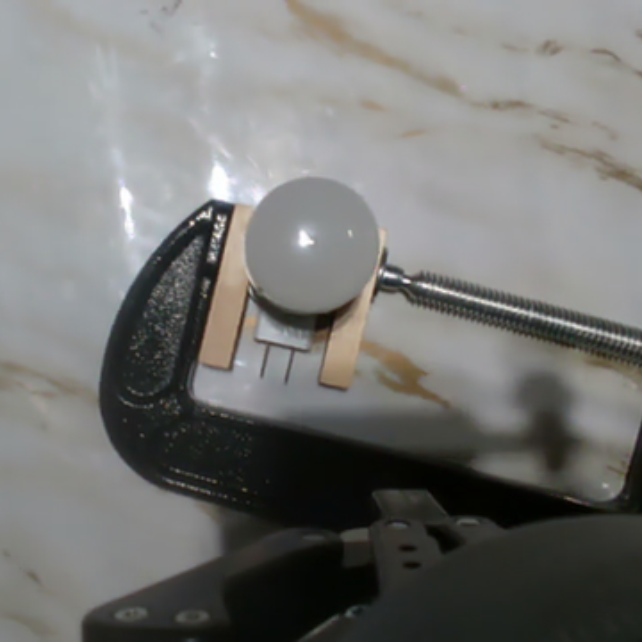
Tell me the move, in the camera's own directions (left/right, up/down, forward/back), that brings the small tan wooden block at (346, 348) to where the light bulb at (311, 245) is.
Left 2.2 centimetres / up 3.9 centimetres / back 9.4 centimetres.

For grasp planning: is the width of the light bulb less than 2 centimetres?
No.

